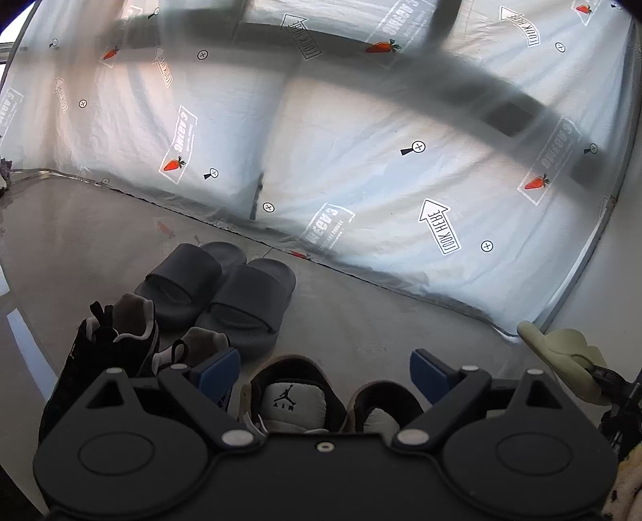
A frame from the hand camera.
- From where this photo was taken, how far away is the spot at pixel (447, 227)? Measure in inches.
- 24.5 inches
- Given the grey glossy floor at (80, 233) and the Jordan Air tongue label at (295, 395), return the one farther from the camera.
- the grey glossy floor
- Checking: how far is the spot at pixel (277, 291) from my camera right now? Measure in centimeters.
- 44.0 centimeters
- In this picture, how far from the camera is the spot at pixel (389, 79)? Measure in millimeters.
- 511 millimeters
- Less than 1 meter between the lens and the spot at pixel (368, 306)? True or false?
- true
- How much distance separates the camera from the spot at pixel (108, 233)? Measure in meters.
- 0.514 meters
